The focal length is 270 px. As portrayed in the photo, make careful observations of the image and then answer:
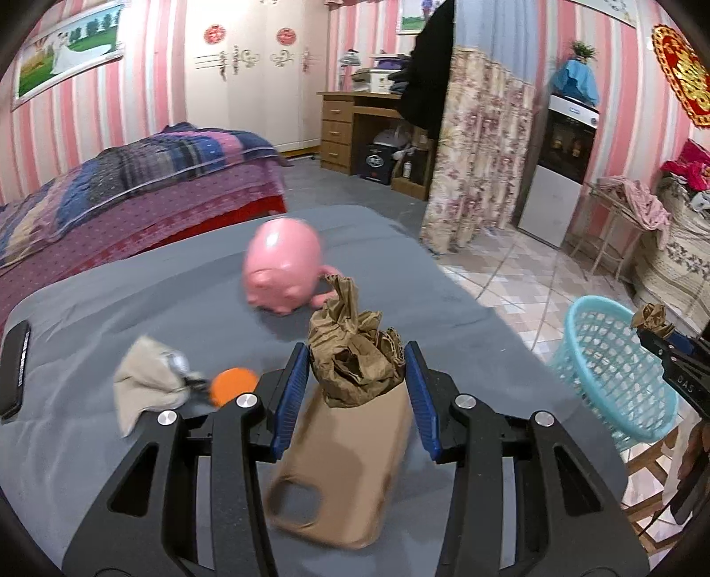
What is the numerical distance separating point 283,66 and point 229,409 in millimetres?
2984

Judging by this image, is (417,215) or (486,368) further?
(417,215)

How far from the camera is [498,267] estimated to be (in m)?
1.25

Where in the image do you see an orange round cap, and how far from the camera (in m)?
[233,384], 0.186 m

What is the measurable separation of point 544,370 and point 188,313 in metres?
0.37

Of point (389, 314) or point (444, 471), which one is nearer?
point (444, 471)

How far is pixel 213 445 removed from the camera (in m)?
0.05

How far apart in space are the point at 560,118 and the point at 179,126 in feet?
9.64

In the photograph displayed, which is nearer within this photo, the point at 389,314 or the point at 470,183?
the point at 389,314

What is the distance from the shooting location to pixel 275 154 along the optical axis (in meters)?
1.08

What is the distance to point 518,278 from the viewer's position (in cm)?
119.4

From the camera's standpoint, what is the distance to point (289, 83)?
2176 millimetres

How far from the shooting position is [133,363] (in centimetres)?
16.6

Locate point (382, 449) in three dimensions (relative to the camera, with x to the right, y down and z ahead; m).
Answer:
(0.019, 0.115, 0.164)

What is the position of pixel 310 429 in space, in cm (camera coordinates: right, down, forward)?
(-3.1, 10.4, 17.2)

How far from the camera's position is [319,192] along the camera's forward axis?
1.89 metres

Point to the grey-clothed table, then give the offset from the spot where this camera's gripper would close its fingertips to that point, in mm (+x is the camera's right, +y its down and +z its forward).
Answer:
[133, 302], offset (-251, -12, 106)

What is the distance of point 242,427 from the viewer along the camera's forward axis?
2.40 inches

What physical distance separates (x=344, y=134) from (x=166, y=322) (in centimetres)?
222.6
